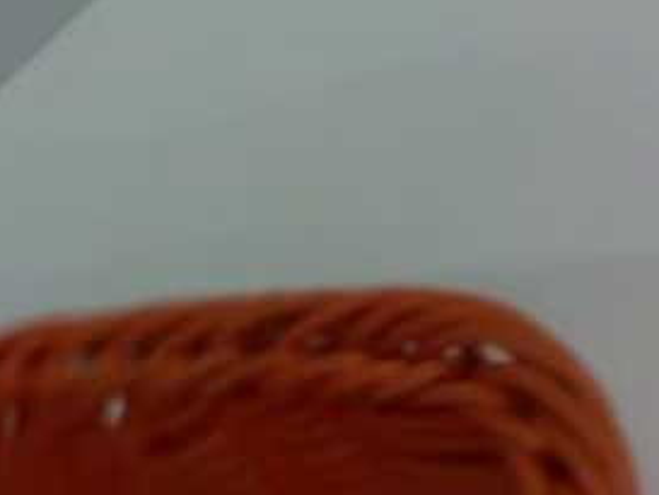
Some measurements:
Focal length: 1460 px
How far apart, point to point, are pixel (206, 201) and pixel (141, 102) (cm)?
4.0

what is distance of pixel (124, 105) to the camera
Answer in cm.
42.6

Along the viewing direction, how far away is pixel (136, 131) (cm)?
42.2

